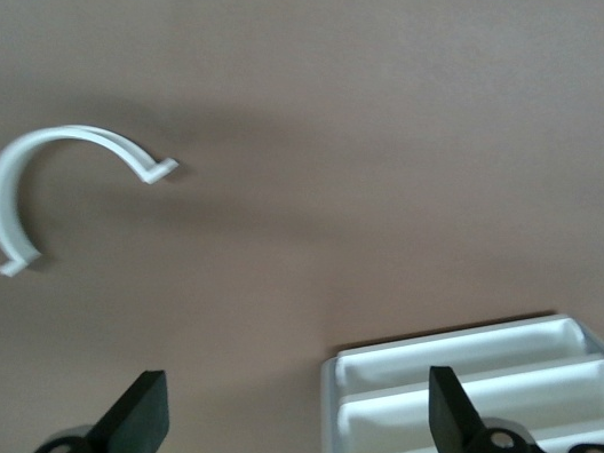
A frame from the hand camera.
Question: How much more forward travel do the fingers need to be level with the strip at [10, 176] (m)?
Answer: 0.250

Question: Should the hand be moved left or right to match up with the strip at [10, 176]?
Answer: left

Question: In the image, to point at the strip at [10, 176], up or down for the end effector?
Answer: up

